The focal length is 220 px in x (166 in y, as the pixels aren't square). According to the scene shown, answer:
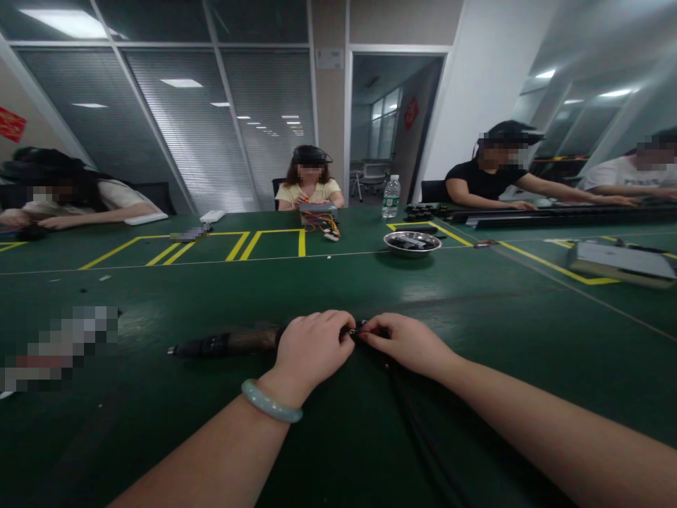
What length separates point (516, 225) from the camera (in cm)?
84.4

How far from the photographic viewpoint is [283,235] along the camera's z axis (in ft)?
2.650

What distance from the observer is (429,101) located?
88.91 inches

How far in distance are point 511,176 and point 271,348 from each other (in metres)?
1.638

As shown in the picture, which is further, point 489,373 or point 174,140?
point 174,140

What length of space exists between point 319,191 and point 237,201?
2.151 m

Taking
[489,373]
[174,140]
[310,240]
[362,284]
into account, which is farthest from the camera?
[174,140]

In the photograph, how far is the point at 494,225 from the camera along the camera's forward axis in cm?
84.6

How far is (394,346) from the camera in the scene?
303mm

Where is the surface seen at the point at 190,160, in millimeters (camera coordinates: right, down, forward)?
(-1827, -1517, 2593)

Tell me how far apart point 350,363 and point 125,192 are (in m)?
1.435

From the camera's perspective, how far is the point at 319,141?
2.364 metres

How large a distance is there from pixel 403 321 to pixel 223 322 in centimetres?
32.1

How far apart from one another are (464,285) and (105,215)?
154.7 cm

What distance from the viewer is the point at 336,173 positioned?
8.172ft

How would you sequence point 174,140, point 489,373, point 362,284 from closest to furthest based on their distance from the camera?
point 489,373
point 362,284
point 174,140

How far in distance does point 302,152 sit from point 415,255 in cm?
96.7

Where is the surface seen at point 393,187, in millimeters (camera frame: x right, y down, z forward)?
(228, -365, 916)

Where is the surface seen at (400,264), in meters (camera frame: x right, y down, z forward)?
(0.168, 0.040, 0.604)

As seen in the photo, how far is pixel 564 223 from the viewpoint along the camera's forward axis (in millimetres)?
847

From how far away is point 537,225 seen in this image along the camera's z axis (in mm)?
845

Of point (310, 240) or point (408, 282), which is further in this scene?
point (310, 240)

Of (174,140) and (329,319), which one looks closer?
(329,319)
